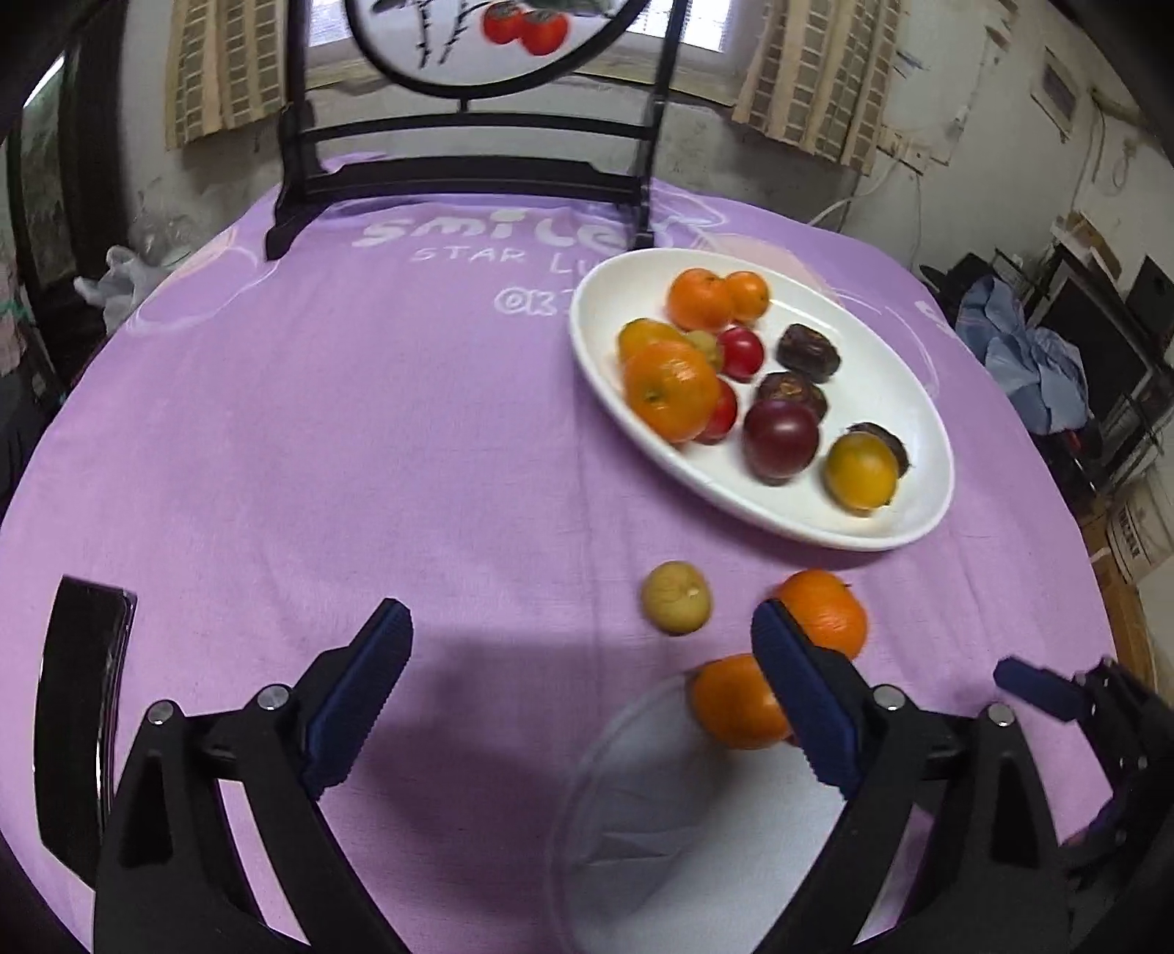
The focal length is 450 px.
[request] From the camera, how far is the small yellow-green fruit at (676,596) in centimetres? Just the number.
[reply] 15.3
[request] depth from camera for the white oval plate at (891,366)
Use centimetres. Just the number.
[reply] 27.6
[request] Compute the depth of the black chair at (469,169) in camera coordinates. Use centimetres. Just the number.
[reply] 34.3
[request] Measure how far the small yellow-green fruit at (676,596) and the black chair at (469,169) are from each other. Use centimetres. Just the number.
[reply] 41.0
